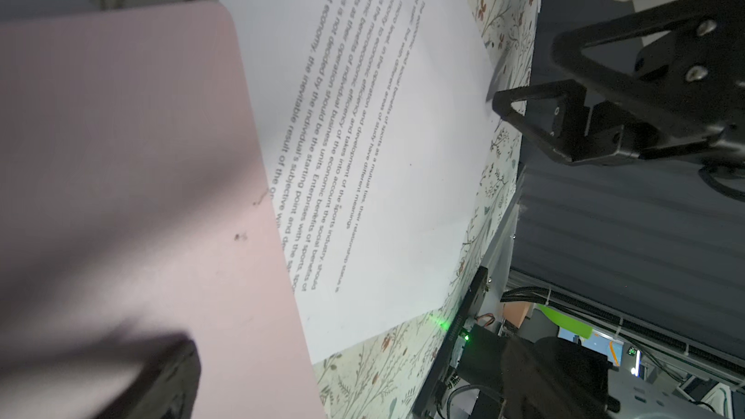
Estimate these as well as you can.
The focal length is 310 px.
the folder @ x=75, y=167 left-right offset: 5.7 centimeters left.
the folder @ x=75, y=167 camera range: 6.5 centimeters.
